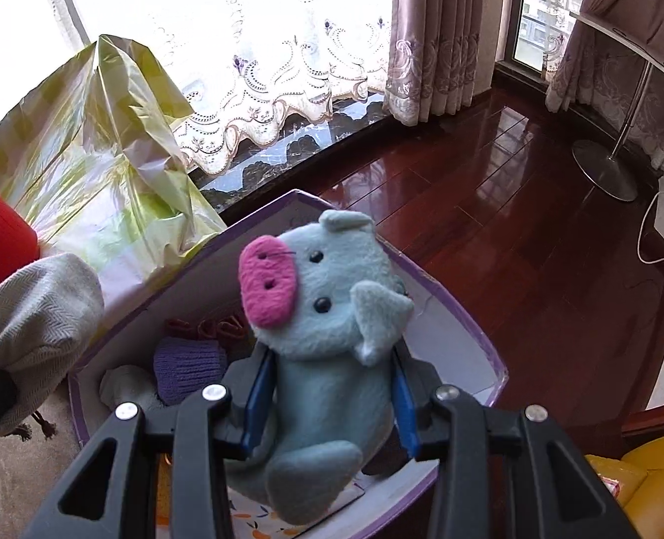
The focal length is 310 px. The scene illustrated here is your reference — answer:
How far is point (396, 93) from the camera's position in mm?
1000

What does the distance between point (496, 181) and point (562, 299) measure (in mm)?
522

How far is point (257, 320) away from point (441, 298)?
15.6 cm

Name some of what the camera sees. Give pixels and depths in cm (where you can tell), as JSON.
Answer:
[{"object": "pink snout", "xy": [269, 286], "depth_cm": 10.4}, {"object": "open purple-rimmed box", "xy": [456, 306], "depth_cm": 20.2}, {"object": "lamp stand", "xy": [605, 172]}]

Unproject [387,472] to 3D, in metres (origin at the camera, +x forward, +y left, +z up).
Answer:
(0.220, -0.048, -0.178)

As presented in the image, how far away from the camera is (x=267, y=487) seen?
8.0 cm

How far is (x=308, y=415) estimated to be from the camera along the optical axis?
9.1 cm

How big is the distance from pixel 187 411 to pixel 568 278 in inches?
42.98

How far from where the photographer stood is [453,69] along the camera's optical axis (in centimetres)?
91.2

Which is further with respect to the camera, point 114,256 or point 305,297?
point 114,256

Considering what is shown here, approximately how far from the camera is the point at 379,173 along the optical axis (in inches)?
42.97

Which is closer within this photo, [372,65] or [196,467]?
[196,467]

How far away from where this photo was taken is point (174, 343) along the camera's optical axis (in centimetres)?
23.8

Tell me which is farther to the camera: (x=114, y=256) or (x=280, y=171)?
(x=280, y=171)

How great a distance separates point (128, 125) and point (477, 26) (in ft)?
3.959

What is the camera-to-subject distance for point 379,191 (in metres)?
1.047

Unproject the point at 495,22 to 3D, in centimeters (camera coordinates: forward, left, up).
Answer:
(83.8, -70.8, 105.8)

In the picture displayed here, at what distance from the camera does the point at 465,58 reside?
0.900 m
